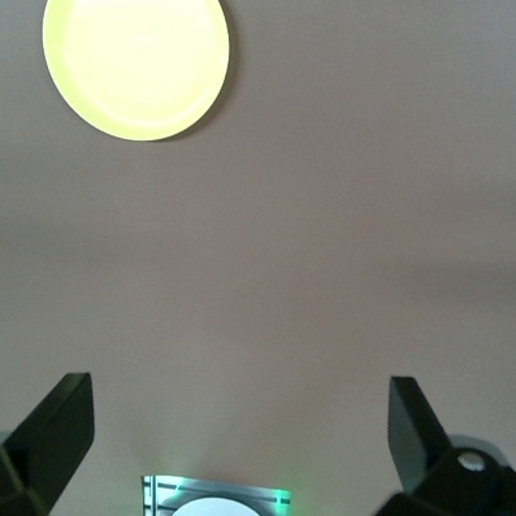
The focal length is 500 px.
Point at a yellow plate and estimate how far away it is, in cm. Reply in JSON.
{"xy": [135, 40], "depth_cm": 49.7}
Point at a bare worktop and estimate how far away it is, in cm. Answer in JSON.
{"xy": [446, 152], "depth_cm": 50.5}
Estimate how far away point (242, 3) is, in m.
0.482
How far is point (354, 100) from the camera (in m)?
0.499
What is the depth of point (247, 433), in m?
0.621
